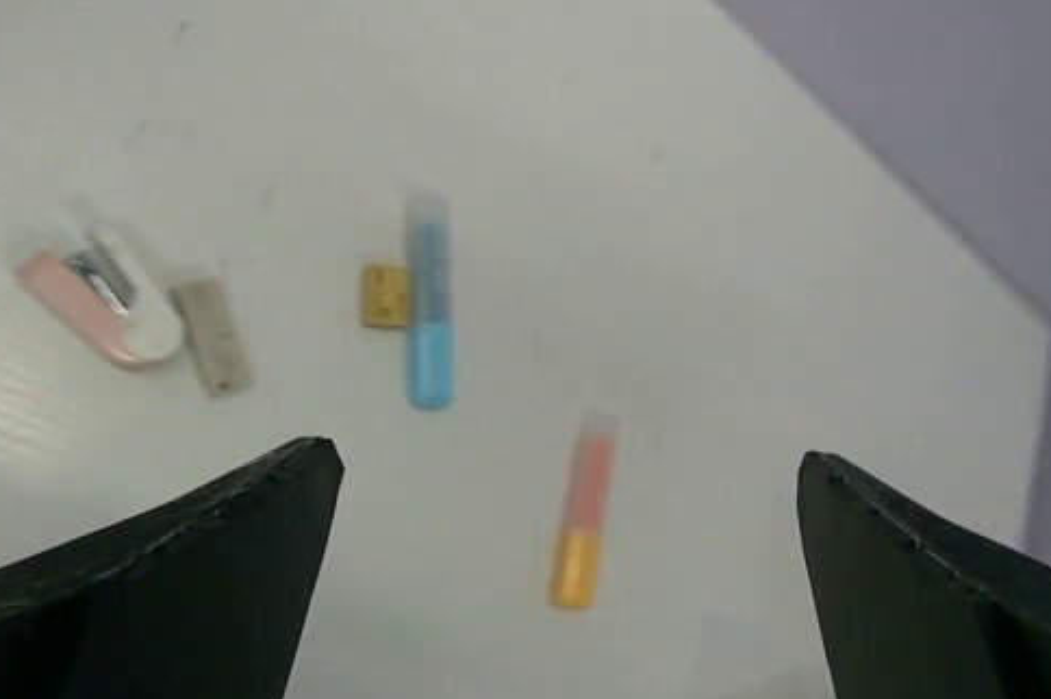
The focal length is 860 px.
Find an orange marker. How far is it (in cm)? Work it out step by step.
Position in the image: (580, 519)
Edges: (570, 609), (600, 414)
Span in the image = √((600 − 570)² + (609 − 414)²) = 197 px
Actual span ≈ 11.9 cm
Depth = focal length × actual span / span in the image = 860 × 11.9 / 197 = 51.9 cm
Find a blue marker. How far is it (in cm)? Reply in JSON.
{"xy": [428, 331], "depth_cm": 45.9}
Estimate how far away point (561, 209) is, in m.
0.534
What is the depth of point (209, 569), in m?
0.104
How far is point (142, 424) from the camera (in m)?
0.387
